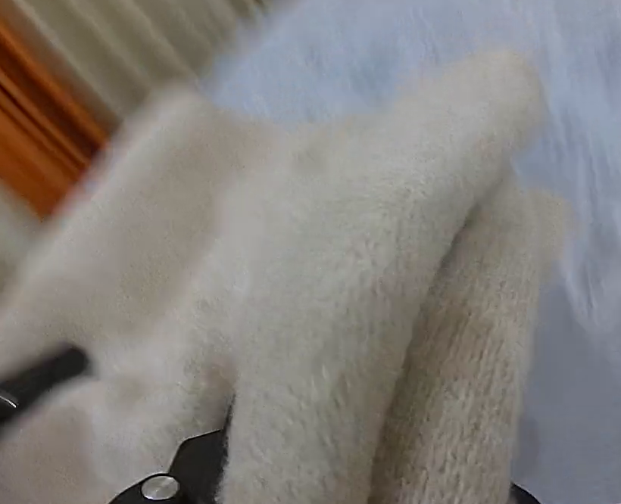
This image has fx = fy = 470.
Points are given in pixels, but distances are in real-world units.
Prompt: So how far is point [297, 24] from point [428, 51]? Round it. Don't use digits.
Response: forty-one centimetres

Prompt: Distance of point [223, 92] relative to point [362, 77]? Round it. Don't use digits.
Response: thirty-one centimetres

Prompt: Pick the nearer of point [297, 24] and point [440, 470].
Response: point [440, 470]

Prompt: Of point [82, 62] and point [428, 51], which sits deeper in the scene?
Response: point [82, 62]

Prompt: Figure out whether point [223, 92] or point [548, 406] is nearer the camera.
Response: point [548, 406]

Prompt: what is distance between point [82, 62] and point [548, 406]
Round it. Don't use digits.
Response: one hundred forty-four centimetres

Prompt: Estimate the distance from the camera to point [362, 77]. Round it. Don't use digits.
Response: fifty-five centimetres

